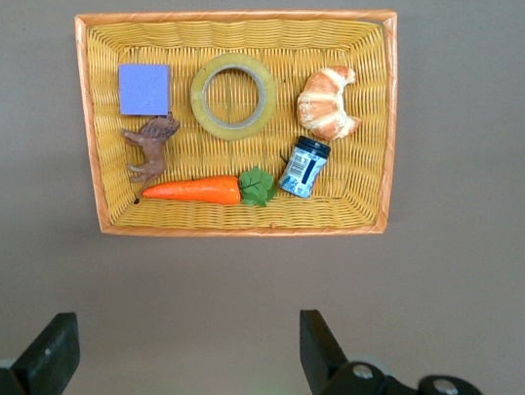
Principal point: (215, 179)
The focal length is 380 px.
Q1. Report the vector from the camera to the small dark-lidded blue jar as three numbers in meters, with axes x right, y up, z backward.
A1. (0.129, 0.034, -0.504)

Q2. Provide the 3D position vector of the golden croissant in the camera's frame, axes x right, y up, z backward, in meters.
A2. (0.140, 0.084, -0.490)

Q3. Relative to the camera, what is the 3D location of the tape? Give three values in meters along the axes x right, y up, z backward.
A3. (0.021, 0.063, -0.496)

